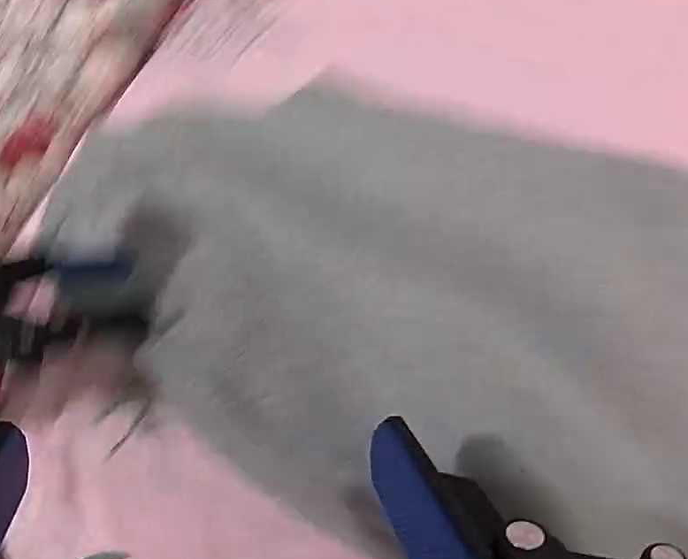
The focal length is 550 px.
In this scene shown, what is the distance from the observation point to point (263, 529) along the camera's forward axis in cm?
17.0

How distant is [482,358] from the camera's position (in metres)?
0.169

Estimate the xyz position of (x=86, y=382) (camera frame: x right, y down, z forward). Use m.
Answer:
(-0.138, 0.057, 0.267)

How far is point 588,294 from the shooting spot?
161mm

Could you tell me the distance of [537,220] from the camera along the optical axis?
18.5 cm

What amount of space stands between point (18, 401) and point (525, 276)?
29.4 cm

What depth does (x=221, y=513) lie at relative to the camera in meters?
0.181

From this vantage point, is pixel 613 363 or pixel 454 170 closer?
pixel 613 363

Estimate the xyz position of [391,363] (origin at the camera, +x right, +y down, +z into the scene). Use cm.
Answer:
(1.7, 2.8, 18.6)

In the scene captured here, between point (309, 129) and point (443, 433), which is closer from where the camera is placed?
point (443, 433)

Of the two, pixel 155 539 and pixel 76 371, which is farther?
pixel 76 371

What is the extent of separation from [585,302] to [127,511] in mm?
189

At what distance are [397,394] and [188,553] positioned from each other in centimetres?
9.4

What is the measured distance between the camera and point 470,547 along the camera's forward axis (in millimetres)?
78

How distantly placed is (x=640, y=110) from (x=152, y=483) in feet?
0.821

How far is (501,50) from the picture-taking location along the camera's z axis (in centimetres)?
24.9

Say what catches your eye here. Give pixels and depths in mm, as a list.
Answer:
- pants (518, 310): 171 mm

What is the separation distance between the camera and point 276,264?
0.238 meters
